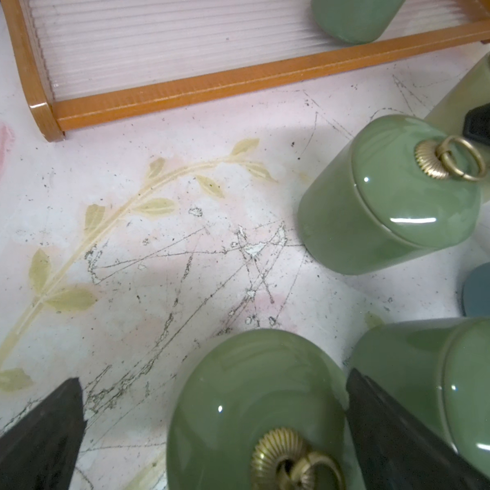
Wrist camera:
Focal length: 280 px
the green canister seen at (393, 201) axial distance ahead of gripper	7cm
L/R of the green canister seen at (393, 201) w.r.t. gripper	right
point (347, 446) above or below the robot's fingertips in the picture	below
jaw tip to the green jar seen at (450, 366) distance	10cm
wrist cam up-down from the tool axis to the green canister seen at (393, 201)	4cm up
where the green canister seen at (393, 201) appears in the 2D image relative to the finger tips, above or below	above
